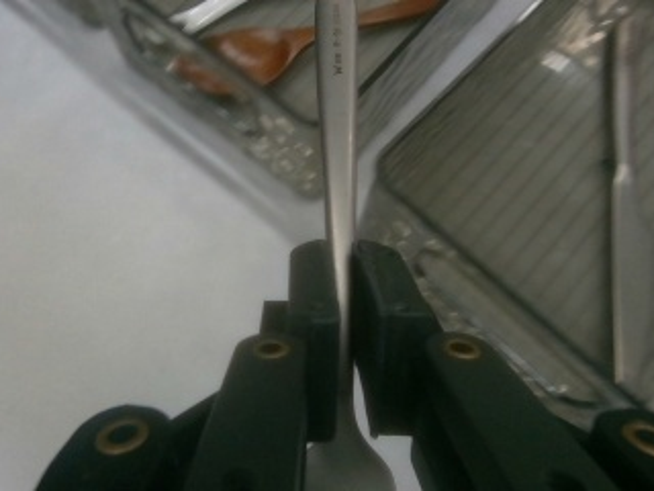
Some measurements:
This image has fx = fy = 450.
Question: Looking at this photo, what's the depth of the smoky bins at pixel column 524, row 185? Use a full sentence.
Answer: The smoky bins at pixel column 524, row 185 sits 247mm from the camera.

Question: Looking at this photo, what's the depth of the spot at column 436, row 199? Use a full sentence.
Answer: The spot at column 436, row 199 sits 242mm from the camera.

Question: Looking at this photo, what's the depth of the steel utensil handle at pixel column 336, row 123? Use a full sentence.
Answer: The steel utensil handle at pixel column 336, row 123 sits 92mm from the camera.

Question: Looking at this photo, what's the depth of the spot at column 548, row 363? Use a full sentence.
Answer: The spot at column 548, row 363 sits 172mm from the camera.

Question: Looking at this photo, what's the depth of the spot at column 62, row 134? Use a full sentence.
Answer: The spot at column 62, row 134 sits 241mm from the camera.

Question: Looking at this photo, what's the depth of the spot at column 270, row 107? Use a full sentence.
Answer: The spot at column 270, row 107 sits 173mm from the camera.

